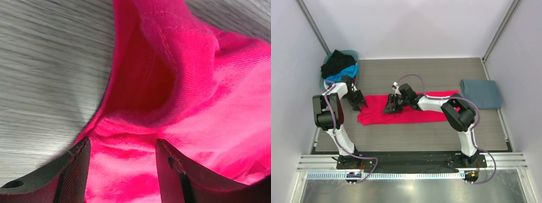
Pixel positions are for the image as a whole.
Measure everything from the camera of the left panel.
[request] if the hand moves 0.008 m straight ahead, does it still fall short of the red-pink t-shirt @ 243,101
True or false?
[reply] True
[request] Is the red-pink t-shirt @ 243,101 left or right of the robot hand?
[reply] right
